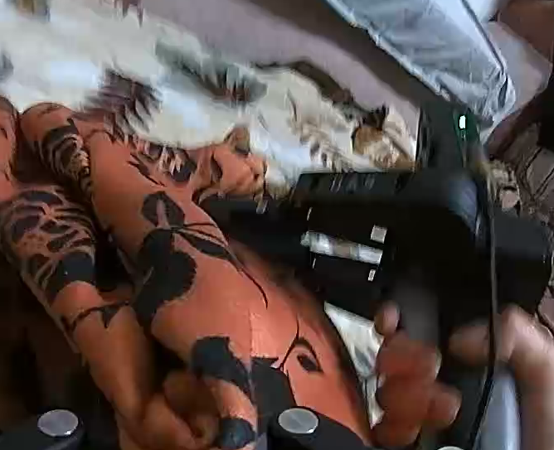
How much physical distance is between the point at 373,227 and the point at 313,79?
555 millimetres

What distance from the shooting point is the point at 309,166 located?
0.58 metres

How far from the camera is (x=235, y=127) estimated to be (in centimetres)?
52.8

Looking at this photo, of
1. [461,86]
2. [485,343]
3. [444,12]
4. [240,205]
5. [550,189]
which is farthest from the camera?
[550,189]

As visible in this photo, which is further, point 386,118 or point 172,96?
point 386,118

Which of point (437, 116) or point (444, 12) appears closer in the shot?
point (437, 116)

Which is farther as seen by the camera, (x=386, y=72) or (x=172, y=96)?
(x=386, y=72)

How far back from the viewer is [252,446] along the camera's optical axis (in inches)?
3.00

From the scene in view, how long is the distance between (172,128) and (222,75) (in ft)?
0.59

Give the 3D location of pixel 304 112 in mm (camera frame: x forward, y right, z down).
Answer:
(706, 42, -157)

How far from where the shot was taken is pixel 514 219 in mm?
223

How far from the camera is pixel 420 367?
8.34 inches

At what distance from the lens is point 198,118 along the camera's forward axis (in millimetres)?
492

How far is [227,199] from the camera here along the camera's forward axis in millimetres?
268

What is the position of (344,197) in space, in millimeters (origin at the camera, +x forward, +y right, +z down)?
(224, 30, -12)

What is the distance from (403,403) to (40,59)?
1.259 ft

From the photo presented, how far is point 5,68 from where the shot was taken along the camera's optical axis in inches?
13.67

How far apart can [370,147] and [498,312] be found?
60.7cm

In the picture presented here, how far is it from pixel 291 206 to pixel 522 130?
100.7cm

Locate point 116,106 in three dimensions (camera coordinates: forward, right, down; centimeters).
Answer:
(41.4, -13.7, -10.3)

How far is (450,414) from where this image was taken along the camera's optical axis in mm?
195

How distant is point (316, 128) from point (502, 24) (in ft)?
2.63

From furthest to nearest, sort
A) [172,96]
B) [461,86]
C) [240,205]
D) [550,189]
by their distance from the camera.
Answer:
1. [550,189]
2. [461,86]
3. [172,96]
4. [240,205]
